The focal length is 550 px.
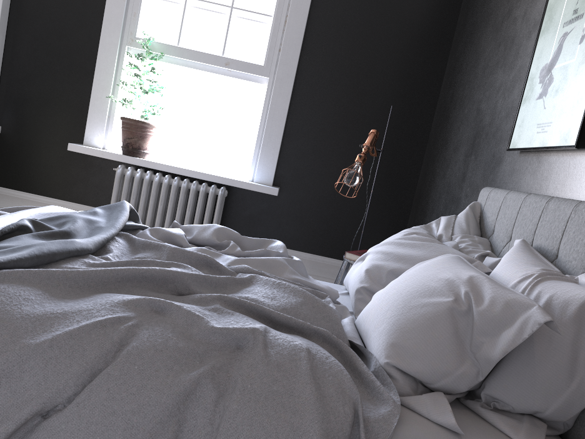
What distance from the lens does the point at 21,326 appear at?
149cm

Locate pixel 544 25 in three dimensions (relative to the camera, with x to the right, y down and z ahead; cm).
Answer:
(135, -104, 299)

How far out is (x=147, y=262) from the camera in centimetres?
218

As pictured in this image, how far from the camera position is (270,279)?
2173 mm

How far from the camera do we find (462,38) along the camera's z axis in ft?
16.2

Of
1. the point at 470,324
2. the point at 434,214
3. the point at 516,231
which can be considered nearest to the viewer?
the point at 470,324

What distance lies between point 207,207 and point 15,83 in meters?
2.25

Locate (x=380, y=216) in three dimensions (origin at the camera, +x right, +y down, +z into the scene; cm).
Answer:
(88, -3, 550)

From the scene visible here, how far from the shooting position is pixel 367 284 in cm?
249

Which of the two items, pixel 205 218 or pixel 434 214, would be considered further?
pixel 205 218

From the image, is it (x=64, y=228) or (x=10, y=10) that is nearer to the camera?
(x=64, y=228)

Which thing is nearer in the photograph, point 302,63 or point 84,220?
point 84,220

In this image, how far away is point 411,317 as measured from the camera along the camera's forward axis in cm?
175

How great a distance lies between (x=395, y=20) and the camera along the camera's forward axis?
209 inches

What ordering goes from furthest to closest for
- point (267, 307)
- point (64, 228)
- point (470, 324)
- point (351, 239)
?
point (351, 239) > point (64, 228) > point (267, 307) > point (470, 324)

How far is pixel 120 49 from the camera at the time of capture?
5276mm

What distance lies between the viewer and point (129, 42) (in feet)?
17.2

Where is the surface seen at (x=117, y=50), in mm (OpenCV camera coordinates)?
(-1626, -1567, 5237)

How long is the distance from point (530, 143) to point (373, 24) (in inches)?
115

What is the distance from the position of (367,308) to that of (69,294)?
103cm

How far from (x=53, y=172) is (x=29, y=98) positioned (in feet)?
2.41

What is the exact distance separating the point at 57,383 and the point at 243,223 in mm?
4146

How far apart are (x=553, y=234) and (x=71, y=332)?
173cm
